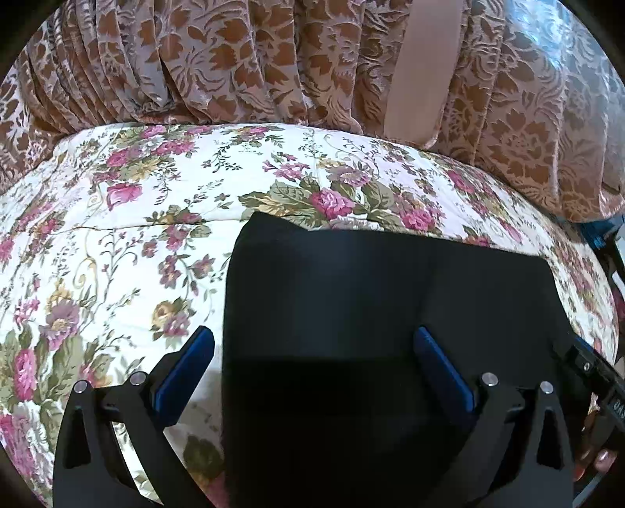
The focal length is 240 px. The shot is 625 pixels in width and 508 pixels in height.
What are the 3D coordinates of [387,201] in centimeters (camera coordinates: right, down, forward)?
(9.0, -7.1, 26.8)

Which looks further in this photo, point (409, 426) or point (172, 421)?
point (409, 426)

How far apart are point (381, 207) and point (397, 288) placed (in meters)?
0.141

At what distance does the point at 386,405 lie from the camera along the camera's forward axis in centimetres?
9.8

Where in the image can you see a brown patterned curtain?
(234, 59)

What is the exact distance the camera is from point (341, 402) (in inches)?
3.94

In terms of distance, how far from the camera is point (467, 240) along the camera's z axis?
259 millimetres

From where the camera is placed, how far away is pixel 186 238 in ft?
0.617

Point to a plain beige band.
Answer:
[418, 70]

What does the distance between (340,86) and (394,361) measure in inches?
16.15

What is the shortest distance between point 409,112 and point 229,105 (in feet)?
1.104

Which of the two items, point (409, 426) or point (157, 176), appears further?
point (157, 176)

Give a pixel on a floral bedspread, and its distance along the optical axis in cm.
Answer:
[117,242], 17.6 cm

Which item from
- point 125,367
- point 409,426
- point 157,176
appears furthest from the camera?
point 157,176

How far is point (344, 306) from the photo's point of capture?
13.2 cm

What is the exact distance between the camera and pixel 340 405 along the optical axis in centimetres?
9.9

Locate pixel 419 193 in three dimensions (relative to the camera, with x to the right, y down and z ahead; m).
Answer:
(0.152, -0.097, 0.305)

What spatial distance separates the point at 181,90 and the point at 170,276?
366 mm

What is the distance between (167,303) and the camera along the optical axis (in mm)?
151

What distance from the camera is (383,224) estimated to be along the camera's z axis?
0.236m
